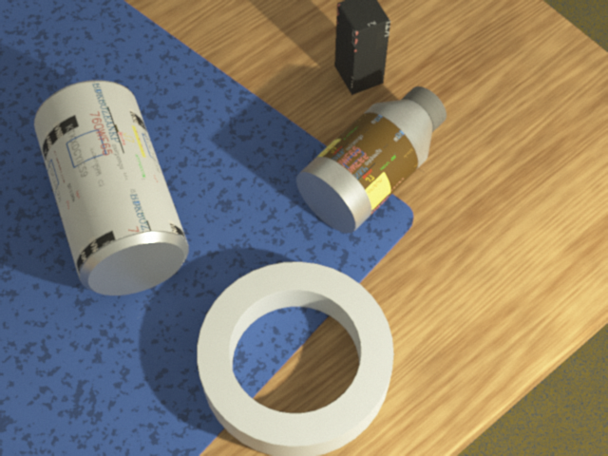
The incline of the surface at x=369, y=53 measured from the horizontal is 90 deg.
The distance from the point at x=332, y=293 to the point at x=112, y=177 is 14.5 centimetres.
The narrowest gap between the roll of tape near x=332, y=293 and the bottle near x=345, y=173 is 3.2 centimetres.
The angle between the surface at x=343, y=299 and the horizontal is 1 deg.
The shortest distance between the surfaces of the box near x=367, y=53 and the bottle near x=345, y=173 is 3.1 centimetres.
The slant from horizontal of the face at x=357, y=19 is 0 deg.
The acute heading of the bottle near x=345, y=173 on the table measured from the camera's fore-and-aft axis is 42 deg.
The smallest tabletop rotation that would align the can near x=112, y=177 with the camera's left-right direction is 69 deg.
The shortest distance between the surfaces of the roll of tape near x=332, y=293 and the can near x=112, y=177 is 3.2 centimetres.
